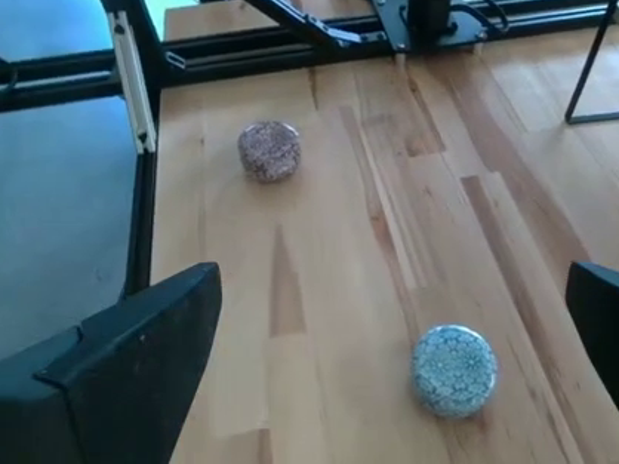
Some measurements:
Verify: width of the squat round blue patterned holder > 1 in? Format: JSON
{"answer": true}
